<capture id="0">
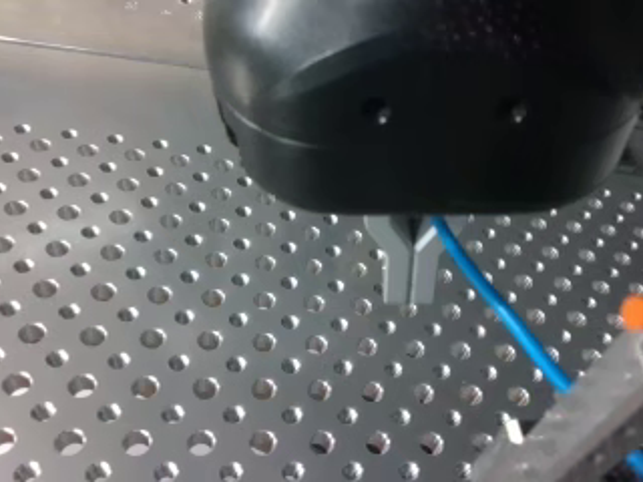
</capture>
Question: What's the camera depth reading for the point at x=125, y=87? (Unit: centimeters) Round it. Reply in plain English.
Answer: Along the camera's viewing axis, the point at x=125, y=87 is 32 centimetres out.

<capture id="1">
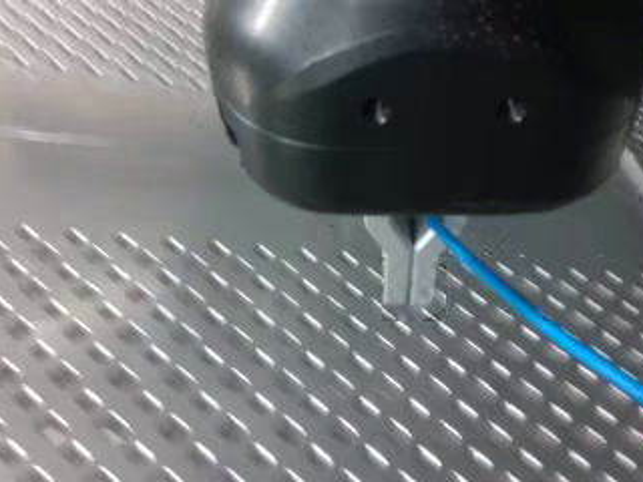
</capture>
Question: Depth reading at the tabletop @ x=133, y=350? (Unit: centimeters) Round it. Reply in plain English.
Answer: The depth of the tabletop @ x=133, y=350 is 24 centimetres.

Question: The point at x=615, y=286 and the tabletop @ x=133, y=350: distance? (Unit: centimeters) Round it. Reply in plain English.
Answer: The distance from the point at x=615, y=286 to the tabletop @ x=133, y=350 is 23 centimetres.

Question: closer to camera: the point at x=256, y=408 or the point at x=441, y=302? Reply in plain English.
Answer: Between the point at x=256, y=408 and the point at x=441, y=302, the one closer to the camera is the point at x=256, y=408.

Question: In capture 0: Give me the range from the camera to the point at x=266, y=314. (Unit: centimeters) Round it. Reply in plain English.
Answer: Measured from the camera, the point at x=266, y=314 is 24 centimetres away.

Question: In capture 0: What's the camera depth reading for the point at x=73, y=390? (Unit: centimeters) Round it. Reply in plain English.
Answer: Measured from the camera, the point at x=73, y=390 is 21 centimetres away.

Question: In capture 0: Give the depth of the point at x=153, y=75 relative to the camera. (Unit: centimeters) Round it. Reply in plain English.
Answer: The point at x=153, y=75 is at a depth of 34 centimetres.

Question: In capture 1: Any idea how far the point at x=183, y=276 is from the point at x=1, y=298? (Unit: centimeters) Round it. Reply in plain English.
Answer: The point at x=183, y=276 and the point at x=1, y=298 are 7 centimetres apart.

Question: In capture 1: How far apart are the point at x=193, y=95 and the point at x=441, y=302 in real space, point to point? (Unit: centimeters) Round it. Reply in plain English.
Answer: A string stretched from the point at x=193, y=95 to the point at x=441, y=302 would measure 20 centimetres.

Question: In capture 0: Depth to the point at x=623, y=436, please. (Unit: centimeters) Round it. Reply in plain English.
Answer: As far as I can tell, the point at x=623, y=436 is 7 centimetres from the camera.

